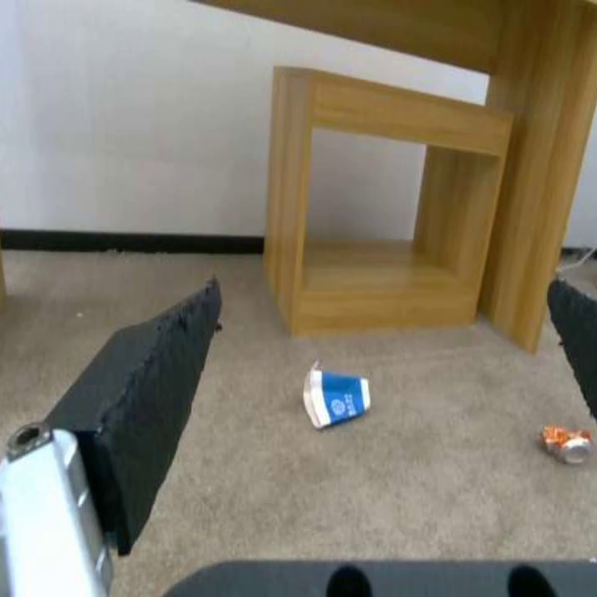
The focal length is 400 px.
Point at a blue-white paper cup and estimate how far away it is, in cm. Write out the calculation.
Location: (337, 399)
Endpoints: (303, 395), (370, 395)
Size in the image = 370 - 303 = 67 px
Physical size ≈ 13.0 cm
Depth = focal length × physical size / size in the image = 400 × 13.0 / 67 = 77.6 cm
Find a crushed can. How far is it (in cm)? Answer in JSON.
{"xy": [567, 444], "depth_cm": 75.1}
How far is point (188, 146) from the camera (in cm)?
122.5
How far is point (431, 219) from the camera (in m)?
1.366
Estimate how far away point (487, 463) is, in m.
0.742
